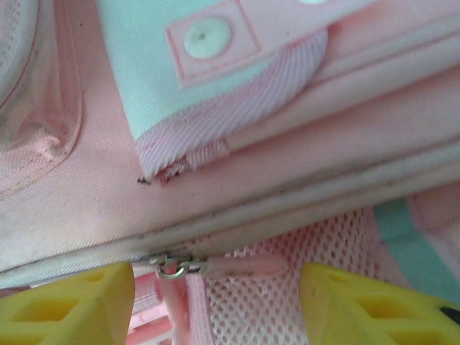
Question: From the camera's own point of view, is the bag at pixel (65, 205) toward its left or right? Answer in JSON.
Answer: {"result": "left"}

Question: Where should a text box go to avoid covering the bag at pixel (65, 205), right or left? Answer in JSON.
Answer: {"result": "right"}

